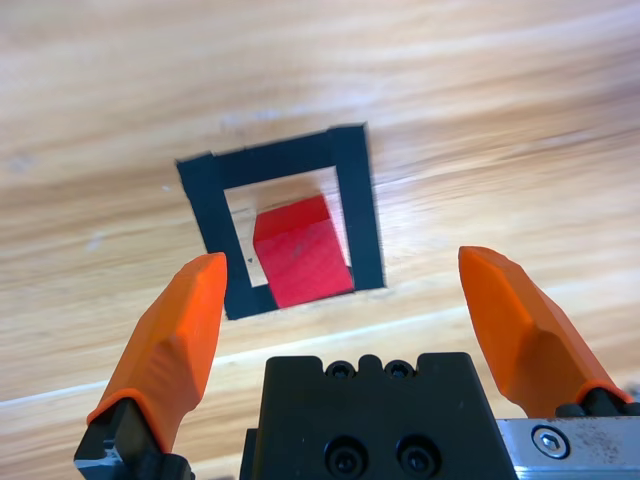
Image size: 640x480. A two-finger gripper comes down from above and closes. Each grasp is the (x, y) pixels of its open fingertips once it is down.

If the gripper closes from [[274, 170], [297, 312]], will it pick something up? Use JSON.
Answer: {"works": true}

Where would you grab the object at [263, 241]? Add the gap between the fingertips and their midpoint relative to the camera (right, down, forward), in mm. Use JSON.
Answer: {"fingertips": [[248, 260], [355, 225]], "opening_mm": 62, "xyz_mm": [-10, 0, 219]}

